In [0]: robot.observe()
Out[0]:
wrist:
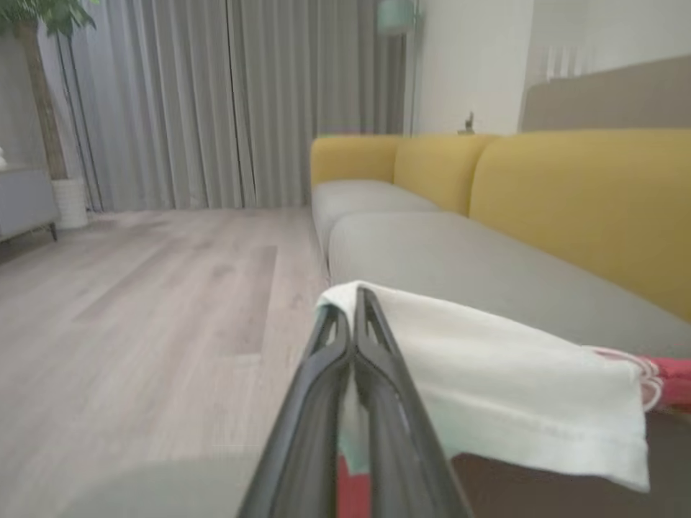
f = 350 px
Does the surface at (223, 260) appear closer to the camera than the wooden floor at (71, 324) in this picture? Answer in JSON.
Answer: {"value": false}
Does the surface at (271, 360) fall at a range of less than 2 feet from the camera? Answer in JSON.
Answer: {"value": false}
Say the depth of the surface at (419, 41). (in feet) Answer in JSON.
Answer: {"value_ft": 9}
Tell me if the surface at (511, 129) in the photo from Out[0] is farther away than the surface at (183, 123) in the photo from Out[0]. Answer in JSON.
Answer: {"value": false}
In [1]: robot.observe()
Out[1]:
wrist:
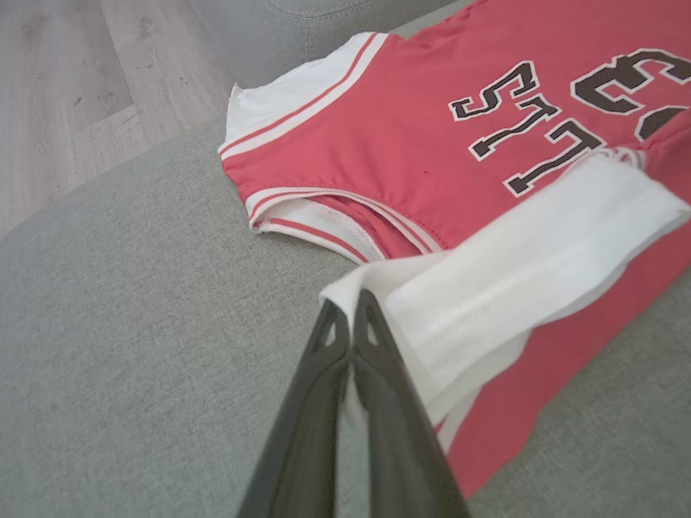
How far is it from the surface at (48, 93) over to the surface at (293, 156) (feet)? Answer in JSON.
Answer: {"value_ft": 4}
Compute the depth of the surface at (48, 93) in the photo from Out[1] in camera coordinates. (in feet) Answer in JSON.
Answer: {"value_ft": 3}
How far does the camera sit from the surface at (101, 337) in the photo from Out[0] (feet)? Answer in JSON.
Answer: {"value_ft": 4}
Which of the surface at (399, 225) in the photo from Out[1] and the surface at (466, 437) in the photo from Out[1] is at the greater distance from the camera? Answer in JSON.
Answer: {"value": "surface at (399, 225) in the photo from Out[1]"}
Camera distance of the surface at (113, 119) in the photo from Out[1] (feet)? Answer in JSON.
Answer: {"value_ft": 3}
